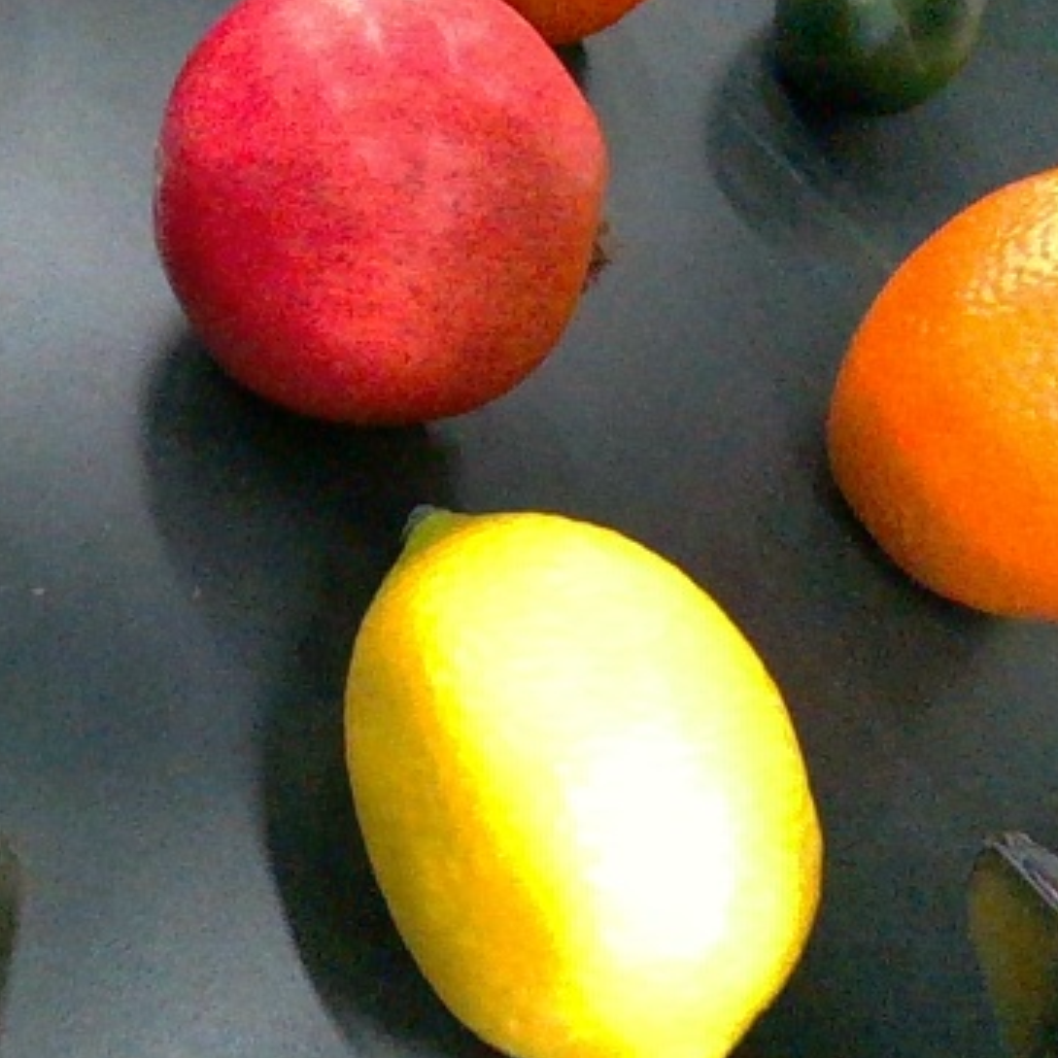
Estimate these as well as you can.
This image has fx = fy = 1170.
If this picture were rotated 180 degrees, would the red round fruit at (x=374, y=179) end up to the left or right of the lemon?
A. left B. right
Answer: B
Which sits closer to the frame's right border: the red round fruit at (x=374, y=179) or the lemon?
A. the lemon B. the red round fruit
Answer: A
